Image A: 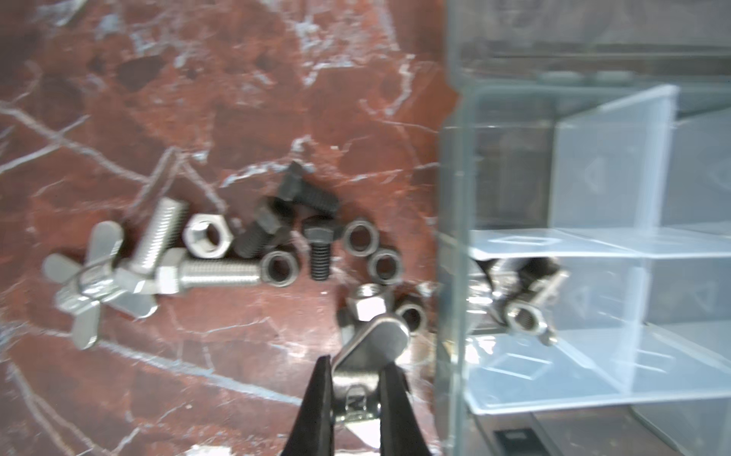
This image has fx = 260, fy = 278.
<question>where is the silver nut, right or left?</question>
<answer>left</answer>
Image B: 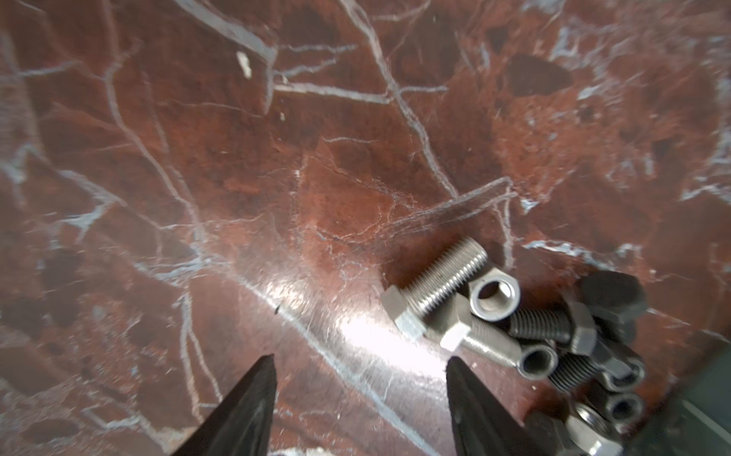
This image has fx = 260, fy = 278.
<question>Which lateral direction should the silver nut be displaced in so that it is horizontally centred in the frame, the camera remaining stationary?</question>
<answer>left</answer>
